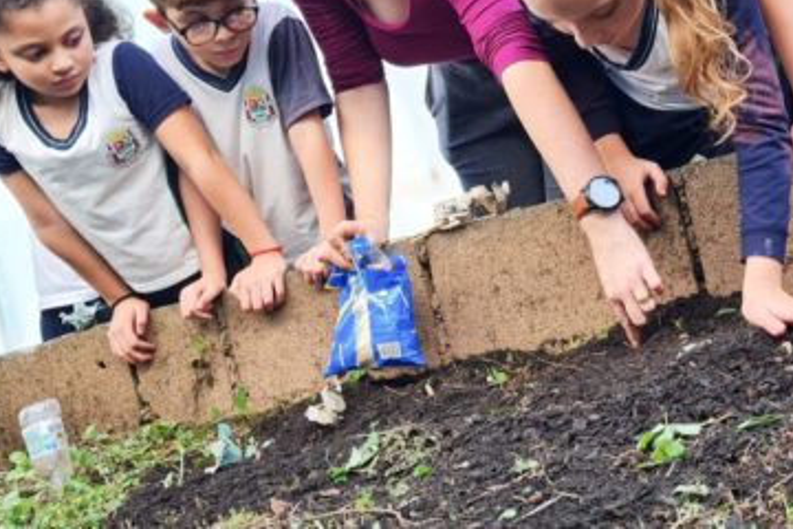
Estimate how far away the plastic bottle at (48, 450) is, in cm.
325.4
